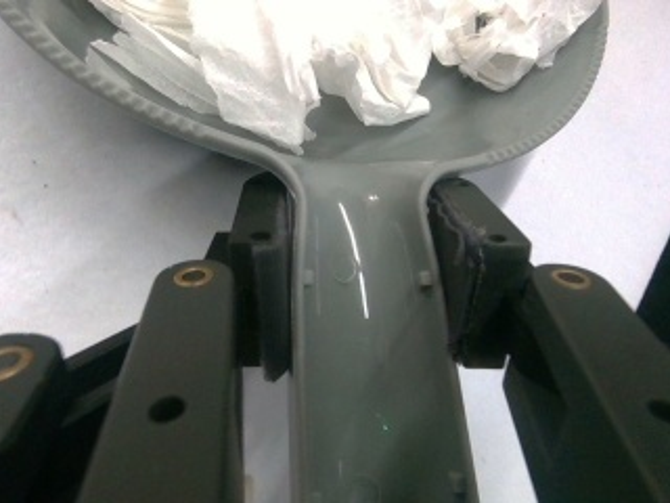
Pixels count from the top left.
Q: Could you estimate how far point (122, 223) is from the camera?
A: about 4.4 in
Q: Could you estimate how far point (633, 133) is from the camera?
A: about 6.9 in
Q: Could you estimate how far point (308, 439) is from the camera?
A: about 3.0 in
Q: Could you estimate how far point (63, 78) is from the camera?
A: about 4.5 in
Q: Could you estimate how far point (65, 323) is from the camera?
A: about 4.0 in
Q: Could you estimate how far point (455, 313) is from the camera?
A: about 3.3 in
